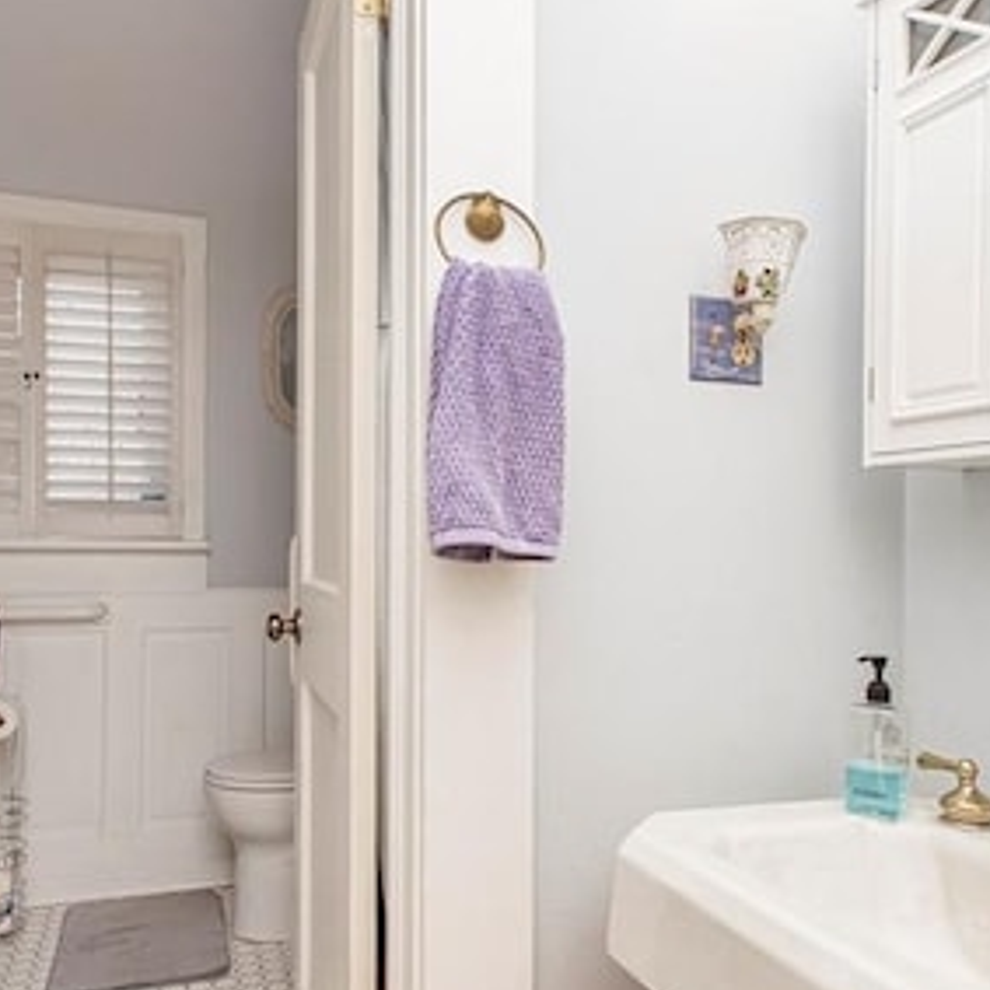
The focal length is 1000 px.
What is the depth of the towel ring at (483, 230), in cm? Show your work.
Edge pixels: (431, 229), (545, 238)
Physical size: about 13.6 cm
Size in the image = sqrt((545 - 431)^2 + (238 - 229)^2) = 114 px
Depth = focal length * physical size / size in the image = 1000 * 13.6 / 114 = 119.3 cm
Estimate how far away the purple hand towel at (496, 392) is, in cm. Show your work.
Edge pixels: (496, 264), (496, 559)
Physical size: about 34.0 cm
Size in the image = 559 - 264 = 295 px
Depth = focal length * physical size / size in the image = 1000 * 34.0 / 295 = 115.3 cm
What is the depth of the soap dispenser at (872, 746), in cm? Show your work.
Edge pixels: (877, 652), (875, 819)
Physical size: about 20.8 cm
Size in the image = sqrt((877 - 875)^2 + (819 - 652)^2) = 167 px
Depth = focal length * physical size / size in the image = 1000 * 20.8 / 167 = 124.6 cm
